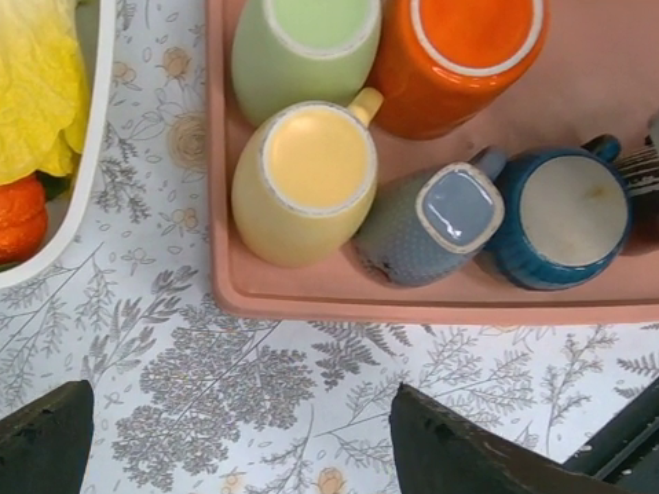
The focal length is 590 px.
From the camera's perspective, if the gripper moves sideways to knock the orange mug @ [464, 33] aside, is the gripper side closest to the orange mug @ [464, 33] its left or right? Right
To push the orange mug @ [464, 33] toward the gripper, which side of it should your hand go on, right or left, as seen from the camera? Right
